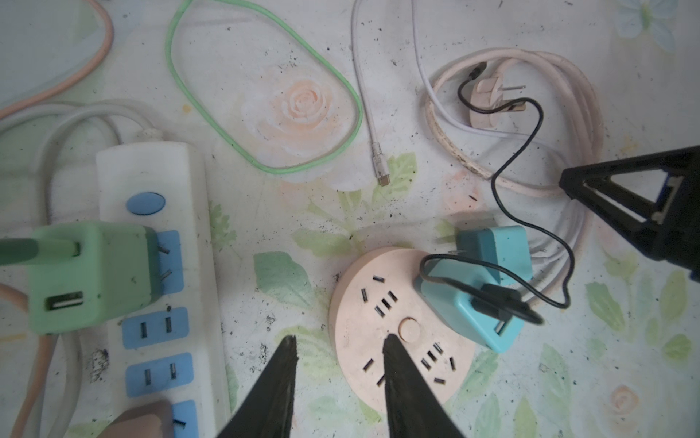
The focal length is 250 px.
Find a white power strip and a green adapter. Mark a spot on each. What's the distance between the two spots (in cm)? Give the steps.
White power strip: pixel (166, 345), depth ≈ 13.9 cm
Green adapter: pixel (93, 268), depth ≈ 10.0 cm
Offset in the image plane ≈ 4.9 cm
Depth offset = 13.9 - 10.0 = 3.9 cm
Total distance = √(offset in the image plane² + depth offset²) = √(4.9² + 3.9²) = 6.3 cm
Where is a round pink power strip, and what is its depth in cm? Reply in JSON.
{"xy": [377, 306], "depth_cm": 16.2}
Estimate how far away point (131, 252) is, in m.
0.119
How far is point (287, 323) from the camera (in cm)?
17.8
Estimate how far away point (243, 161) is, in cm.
18.5
